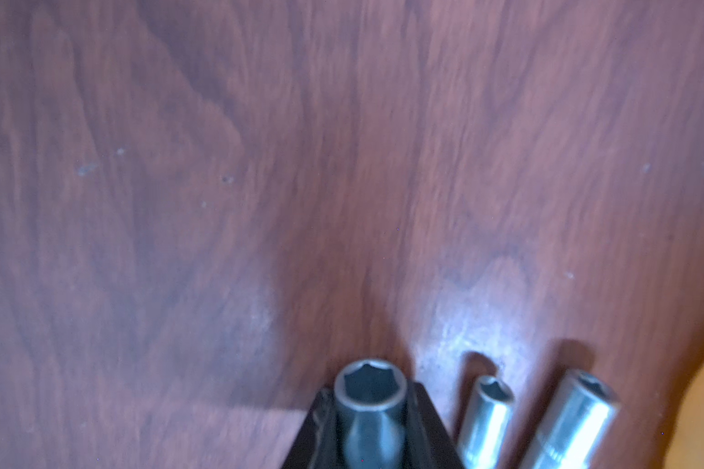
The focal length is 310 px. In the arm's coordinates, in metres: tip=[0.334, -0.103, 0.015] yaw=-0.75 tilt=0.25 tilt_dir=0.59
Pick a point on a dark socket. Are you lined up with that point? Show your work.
Dark socket: pixel (371, 435)
Going straight down, the gripper lands at: (375, 388)
Gap right in the picture ≈ -0.001 m
Gap up in the picture ≈ 0.003 m
Picture right, in the arm's axes = (cos(yaw), sin(yaw)) = (cos(-0.75), sin(-0.75)) = (0.732, -0.682)
Picture up, in the arm's axes = (-sin(yaw), cos(yaw)) = (0.682, 0.732)
Move = gap right · picture right + gap up · picture up = -0.001 · (0.732, -0.682) + 0.003 · (0.682, 0.732) = (0.001, 0.003) m
Target = tip + move = (0.334, -0.103) + (0.001, 0.003) = (0.335, -0.100) m
Distance to move = √(0.001² + 0.003²) = 0.003 m
Lined up (within 0.02 m)? 0.003 < 0.02, so yes
